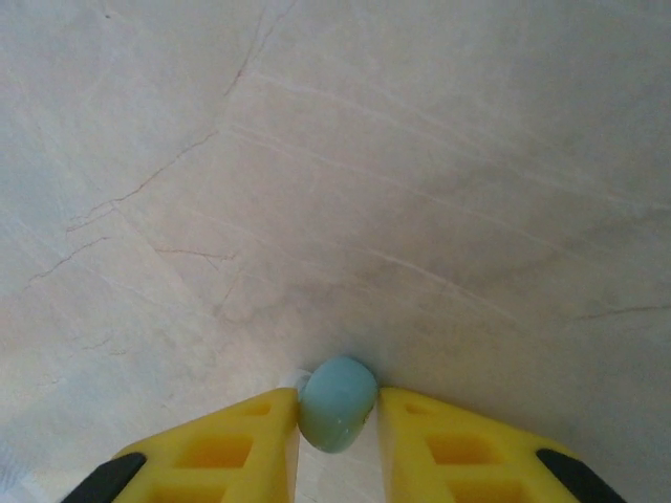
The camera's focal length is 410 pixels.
<question>Identify the one closer to the camera: point x=72, y=62 or point x=269, y=63. Use a full sentence.</question>
<answer>Weighing point x=72, y=62 against point x=269, y=63 for camera distance, the nearer is point x=269, y=63.</answer>
<question>Estimate the camera's range to the held earbud @ x=338, y=403. Roughly is fine. Use a full sentence.</question>
<answer>The distance from the camera to the held earbud @ x=338, y=403 comes out to 8 cm.</answer>
<question>depth of point x=28, y=221
Roughly is fine. Use a full sentence.</question>
<answer>Relative to the camera, point x=28, y=221 sits at a depth of 14 cm.</answer>
<question>depth of point x=532, y=387
Roughly is fine. Use a full sentence.</question>
<answer>Point x=532, y=387 is at a depth of 7 cm.</answer>
<question>How far does the camera sit from point x=429, y=236? Roughly is fine. Use a full sentence.</question>
<answer>From the lens, point x=429, y=236 is about 7 cm away.</answer>
<question>Estimate depth: point x=511, y=369. Roughly is fine. Use a full sentence.</question>
<answer>The camera sees point x=511, y=369 at a depth of 7 cm.</answer>
